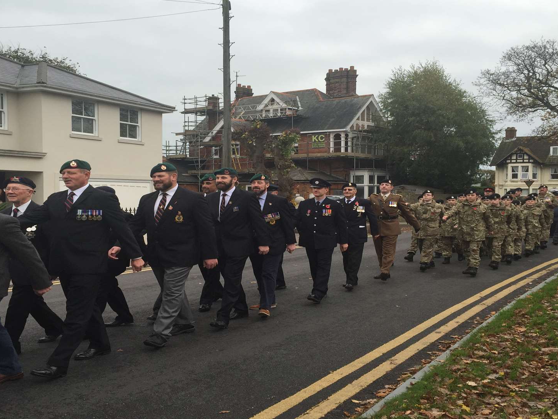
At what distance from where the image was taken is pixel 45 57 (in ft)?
157

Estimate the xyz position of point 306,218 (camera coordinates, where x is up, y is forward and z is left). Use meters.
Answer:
(-0.15, 9.63, -0.45)

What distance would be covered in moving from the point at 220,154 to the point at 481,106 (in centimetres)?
2531

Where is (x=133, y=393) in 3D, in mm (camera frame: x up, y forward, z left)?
(-1630, 5052, 1286)

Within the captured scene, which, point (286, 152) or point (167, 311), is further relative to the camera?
point (286, 152)

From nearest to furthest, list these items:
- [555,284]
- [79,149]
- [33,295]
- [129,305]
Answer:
[33,295]
[129,305]
[555,284]
[79,149]

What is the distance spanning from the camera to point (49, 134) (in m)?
21.8

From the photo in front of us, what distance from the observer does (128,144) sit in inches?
985

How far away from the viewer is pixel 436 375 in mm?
5399

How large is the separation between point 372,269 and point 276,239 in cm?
514

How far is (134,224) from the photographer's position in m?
6.96

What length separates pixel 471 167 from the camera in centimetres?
5503

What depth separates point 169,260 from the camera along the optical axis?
6494 millimetres

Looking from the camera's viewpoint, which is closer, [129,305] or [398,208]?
[129,305]

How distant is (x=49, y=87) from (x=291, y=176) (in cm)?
2260

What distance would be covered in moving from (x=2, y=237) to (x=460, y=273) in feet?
32.6

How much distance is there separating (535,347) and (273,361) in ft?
9.43

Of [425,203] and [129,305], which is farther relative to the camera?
[425,203]

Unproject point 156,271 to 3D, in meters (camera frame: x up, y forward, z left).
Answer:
(-0.80, 7.33, 1.57)

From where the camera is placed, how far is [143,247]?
7.45m

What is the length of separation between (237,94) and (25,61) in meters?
21.4

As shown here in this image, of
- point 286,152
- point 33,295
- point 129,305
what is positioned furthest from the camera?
point 286,152

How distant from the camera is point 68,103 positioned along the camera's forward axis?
22.6 meters
